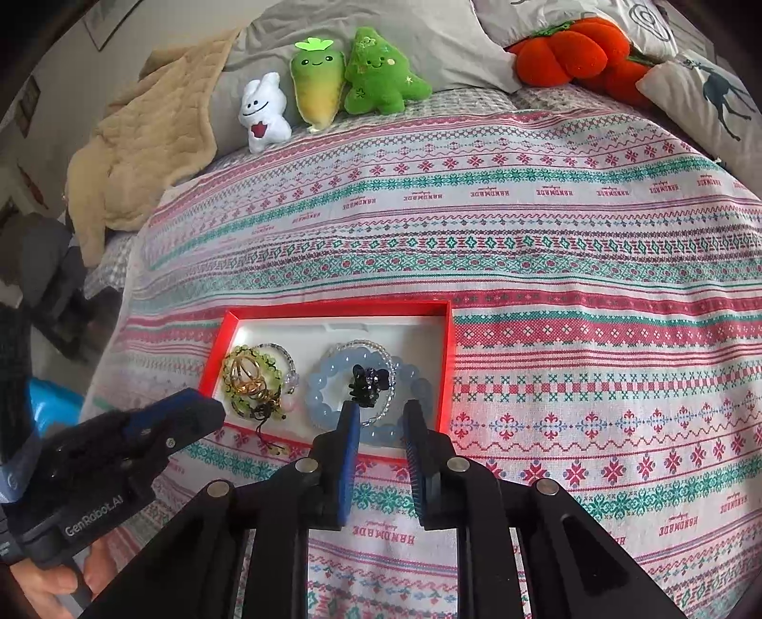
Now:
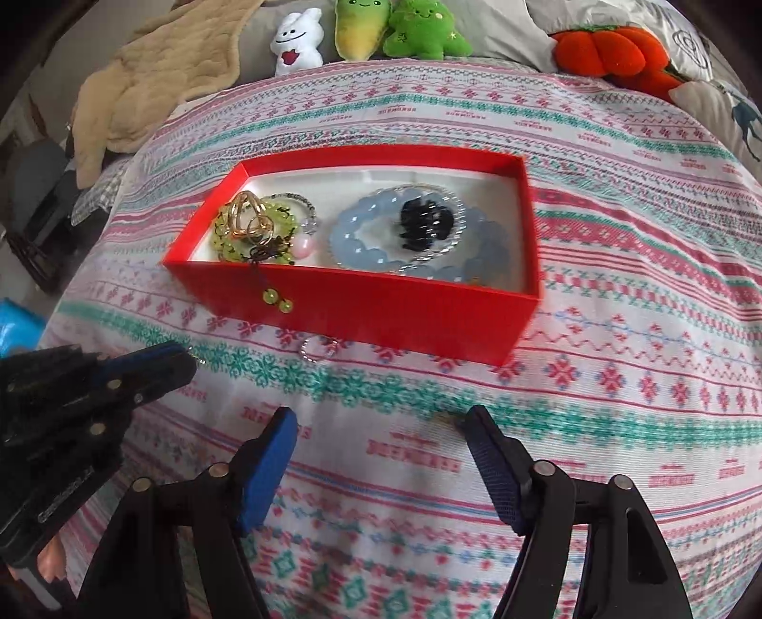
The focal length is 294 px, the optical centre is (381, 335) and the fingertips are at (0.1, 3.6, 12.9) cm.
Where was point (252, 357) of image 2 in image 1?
[271, 469]
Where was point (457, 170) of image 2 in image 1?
[397, 316]
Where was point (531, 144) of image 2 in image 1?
[487, 219]
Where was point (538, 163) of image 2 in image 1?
[492, 247]
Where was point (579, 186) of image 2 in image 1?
[531, 269]
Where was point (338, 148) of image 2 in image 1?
[303, 305]
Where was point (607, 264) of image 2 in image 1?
[548, 362]
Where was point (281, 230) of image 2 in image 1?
[272, 385]
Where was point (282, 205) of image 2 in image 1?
[269, 357]
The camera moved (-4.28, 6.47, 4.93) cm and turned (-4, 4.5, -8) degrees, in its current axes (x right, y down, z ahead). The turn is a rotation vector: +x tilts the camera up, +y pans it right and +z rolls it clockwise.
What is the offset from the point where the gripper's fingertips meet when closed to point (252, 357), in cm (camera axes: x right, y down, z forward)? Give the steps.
In image 1: (271, 469)
Lens distortion: too large to triangulate
Depth ≈ 15.2 cm
Right of the camera ≈ -7.2 cm
Down from the camera ≈ 1.3 cm
Offset = (right, down, depth) - fingertips = (-7.2, 1.3, 15.2) - (0.1, 3.6, 12.9) = (-7.3, -2.3, 2.3) cm
Would the fingertips close on that exact spot? no
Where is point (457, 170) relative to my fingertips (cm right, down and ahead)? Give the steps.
In image 1: (397, 316)
Lens distortion: too large to triangulate
Depth ≈ 13.6 cm
Right of the camera ≈ 4.1 cm
Down from the camera ≈ -8.8 cm
Offset = (right, down, depth) - fingertips = (4.1, -8.8, 13.6) - (0.1, 3.6, 12.9) = (4.0, -12.4, 0.7) cm
Would the fingertips close on that exact spot? no
